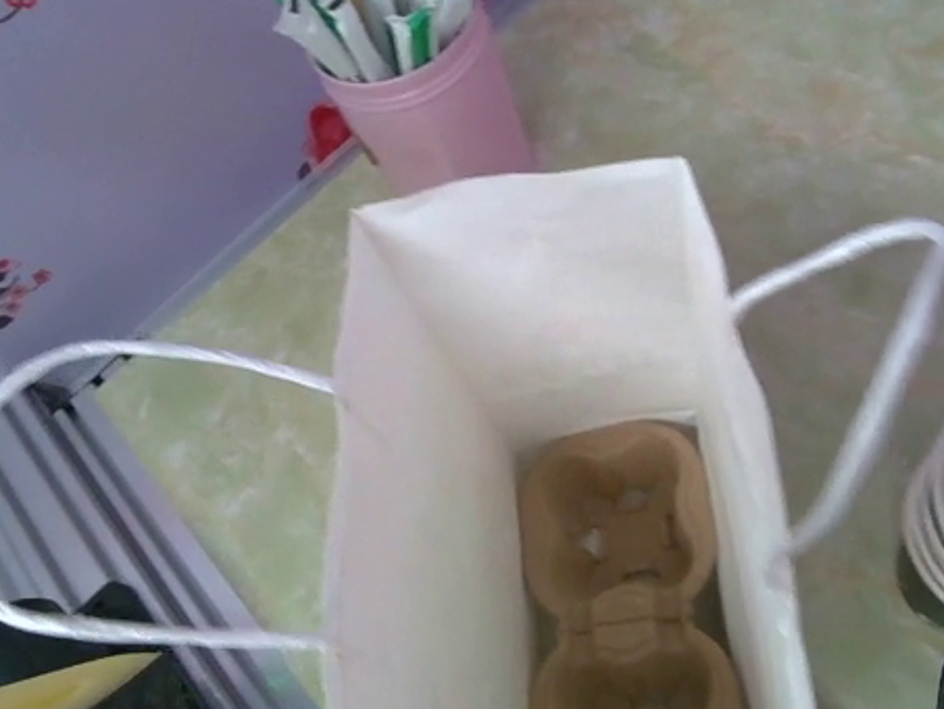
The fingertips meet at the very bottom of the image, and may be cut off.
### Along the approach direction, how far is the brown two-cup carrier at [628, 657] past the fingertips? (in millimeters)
231 mm.

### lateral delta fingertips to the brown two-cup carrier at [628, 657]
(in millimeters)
Right 39 mm.

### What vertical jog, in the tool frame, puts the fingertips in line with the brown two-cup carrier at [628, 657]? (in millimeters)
Down 224 mm.

